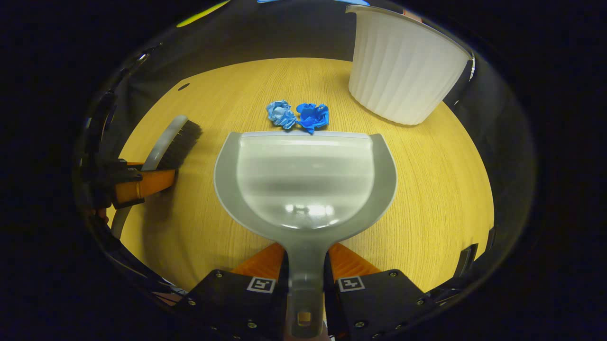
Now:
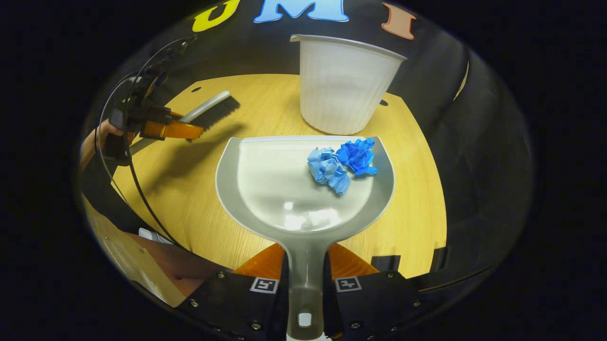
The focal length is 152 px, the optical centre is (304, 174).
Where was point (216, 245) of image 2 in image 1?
hidden
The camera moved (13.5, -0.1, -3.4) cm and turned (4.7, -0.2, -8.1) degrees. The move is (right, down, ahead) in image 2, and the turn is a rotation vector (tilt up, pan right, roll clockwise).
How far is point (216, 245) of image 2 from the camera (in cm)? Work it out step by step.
Match in image 1: hidden, so can't triangulate
Depth ≈ 17.2 cm
